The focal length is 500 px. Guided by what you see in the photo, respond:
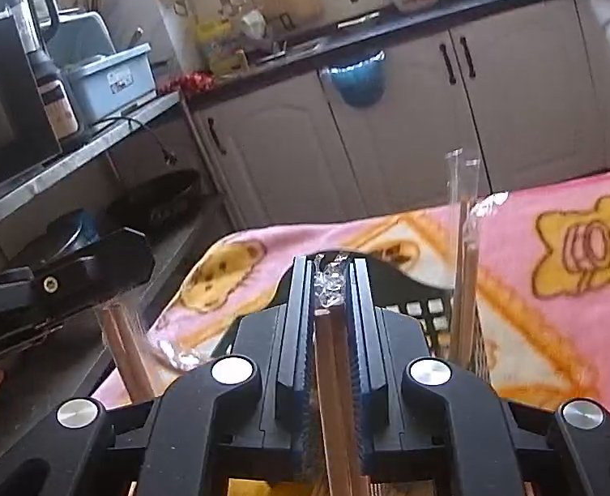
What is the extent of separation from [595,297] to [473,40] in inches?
44.43

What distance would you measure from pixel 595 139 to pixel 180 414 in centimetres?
165.2

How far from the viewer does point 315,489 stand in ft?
1.11

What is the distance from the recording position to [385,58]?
4.219ft

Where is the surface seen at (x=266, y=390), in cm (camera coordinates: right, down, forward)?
(-0.7, 2.5, 8.6)

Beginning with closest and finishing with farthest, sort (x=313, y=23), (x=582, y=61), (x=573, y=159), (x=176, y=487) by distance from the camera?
(x=176, y=487) → (x=582, y=61) → (x=573, y=159) → (x=313, y=23)

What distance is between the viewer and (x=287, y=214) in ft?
5.44

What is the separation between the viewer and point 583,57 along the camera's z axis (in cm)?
125.3

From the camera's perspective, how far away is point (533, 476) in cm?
7.2

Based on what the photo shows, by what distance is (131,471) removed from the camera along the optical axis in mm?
76

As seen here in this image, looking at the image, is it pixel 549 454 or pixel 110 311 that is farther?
pixel 110 311

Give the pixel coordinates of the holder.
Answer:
(427, 313)

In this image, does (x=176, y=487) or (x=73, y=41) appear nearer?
(x=176, y=487)

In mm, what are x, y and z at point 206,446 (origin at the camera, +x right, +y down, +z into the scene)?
(-15, 30, 70)

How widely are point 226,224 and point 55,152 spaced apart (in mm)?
882

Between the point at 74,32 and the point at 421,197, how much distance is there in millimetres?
1221

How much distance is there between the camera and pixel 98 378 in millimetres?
873

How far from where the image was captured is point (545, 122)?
1.38 m
